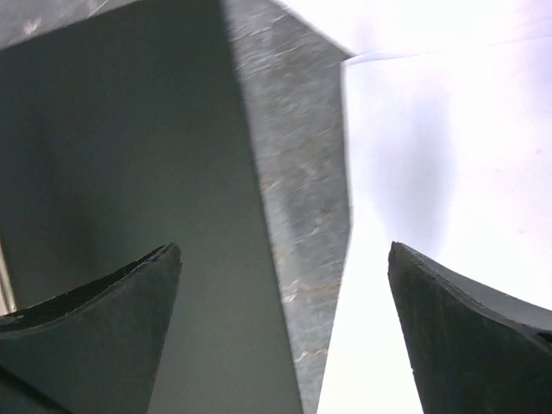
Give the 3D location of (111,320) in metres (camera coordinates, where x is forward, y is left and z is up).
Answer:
(0.092, 0.040, -0.028)

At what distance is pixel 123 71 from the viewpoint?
232mm

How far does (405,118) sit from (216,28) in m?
0.12

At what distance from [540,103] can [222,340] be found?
21.9cm

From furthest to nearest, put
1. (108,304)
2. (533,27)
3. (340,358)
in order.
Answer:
1. (340,358)
2. (533,27)
3. (108,304)

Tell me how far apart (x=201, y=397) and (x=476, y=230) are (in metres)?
0.20

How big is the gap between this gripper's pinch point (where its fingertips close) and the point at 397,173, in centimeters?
8.5

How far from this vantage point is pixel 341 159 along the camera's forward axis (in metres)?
0.20

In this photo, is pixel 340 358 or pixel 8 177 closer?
pixel 340 358

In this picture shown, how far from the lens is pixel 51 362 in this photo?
69 millimetres

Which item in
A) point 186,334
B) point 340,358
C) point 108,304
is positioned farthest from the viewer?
point 186,334

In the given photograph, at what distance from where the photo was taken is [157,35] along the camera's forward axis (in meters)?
0.22

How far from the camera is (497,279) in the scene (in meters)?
0.19

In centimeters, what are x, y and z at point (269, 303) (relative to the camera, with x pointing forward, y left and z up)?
(22.6, 0.4, -5.8)

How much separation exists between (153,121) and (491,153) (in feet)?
0.63

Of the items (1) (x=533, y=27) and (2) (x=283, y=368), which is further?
(2) (x=283, y=368)

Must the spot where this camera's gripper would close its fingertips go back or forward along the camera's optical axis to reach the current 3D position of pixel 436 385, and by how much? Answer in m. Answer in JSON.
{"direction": "back", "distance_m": 0.049}

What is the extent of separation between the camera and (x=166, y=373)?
251 mm

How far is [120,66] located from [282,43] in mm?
104

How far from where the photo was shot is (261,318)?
0.23 meters

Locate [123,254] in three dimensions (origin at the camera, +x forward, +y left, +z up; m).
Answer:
(0.248, 0.100, -0.032)

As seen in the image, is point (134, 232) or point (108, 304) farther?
point (134, 232)

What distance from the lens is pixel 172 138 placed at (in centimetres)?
22.9

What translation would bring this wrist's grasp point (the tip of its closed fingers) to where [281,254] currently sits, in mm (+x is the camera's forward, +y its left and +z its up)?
(71, 0, -10)

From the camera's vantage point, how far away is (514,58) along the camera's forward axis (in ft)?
0.57

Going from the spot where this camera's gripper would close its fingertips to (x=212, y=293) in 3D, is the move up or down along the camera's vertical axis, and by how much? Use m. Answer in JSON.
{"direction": "down", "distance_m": 0.037}

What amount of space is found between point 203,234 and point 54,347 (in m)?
0.16
